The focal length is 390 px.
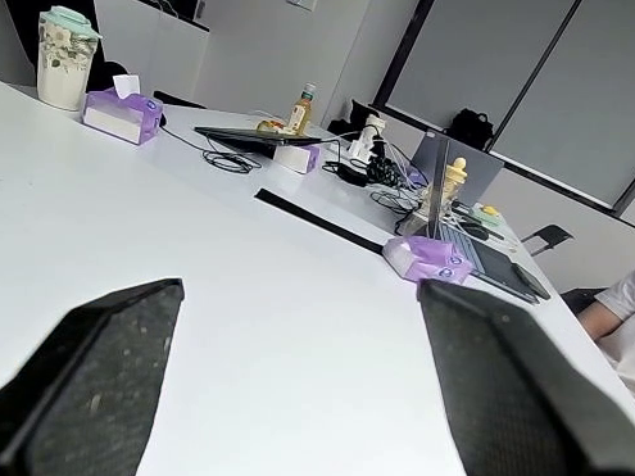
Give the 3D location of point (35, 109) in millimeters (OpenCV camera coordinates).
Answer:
(-440, -199, 620)

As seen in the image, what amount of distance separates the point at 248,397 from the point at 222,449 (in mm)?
48

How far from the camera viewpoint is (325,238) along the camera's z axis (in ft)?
2.08

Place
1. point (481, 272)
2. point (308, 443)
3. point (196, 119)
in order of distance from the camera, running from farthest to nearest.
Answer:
point (196, 119), point (481, 272), point (308, 443)

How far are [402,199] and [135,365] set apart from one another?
1.08m

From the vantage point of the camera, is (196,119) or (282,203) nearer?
(282,203)

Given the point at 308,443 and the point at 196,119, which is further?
the point at 196,119

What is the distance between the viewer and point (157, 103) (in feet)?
2.35

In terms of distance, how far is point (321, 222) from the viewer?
68.8 cm

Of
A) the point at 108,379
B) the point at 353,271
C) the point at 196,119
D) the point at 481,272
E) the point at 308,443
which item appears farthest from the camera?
the point at 196,119

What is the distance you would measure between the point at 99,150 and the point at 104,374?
0.60 metres

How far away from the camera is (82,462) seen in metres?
0.06

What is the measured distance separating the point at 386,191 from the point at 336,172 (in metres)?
0.15

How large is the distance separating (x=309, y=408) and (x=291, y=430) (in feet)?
0.09

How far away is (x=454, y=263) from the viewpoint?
60.8 centimetres

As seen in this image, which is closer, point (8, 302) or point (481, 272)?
point (8, 302)

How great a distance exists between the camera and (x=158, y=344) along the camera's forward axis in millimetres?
85

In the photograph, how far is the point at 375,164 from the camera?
3.777ft

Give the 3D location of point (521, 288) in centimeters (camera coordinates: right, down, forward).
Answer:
(41.8, 10.4, 79.8)

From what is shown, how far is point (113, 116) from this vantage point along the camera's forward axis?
0.65m

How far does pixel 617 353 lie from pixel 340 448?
995 mm

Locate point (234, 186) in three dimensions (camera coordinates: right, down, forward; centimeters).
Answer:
(-14.4, -8.7, 67.7)

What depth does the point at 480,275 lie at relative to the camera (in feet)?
2.43
